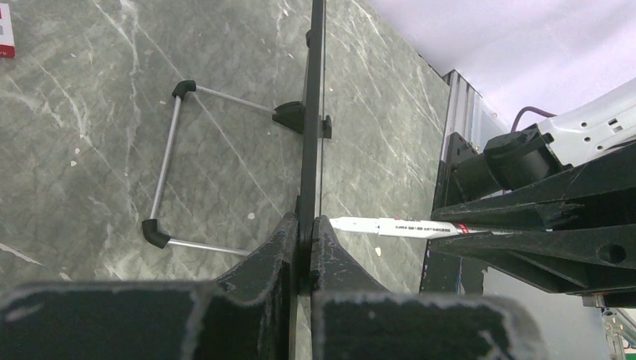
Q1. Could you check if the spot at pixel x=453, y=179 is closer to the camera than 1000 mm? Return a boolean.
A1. true

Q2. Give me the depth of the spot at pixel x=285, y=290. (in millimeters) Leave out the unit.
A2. 75

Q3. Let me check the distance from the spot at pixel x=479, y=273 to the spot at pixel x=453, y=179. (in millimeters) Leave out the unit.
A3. 143

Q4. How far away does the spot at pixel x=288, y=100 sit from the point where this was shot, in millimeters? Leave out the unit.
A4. 423

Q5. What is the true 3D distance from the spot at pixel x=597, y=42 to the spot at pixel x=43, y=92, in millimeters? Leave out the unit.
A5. 799

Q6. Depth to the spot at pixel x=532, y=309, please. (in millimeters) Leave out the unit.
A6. 561

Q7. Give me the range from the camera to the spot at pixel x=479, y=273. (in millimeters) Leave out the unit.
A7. 509

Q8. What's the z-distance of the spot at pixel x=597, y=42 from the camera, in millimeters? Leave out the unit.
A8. 618

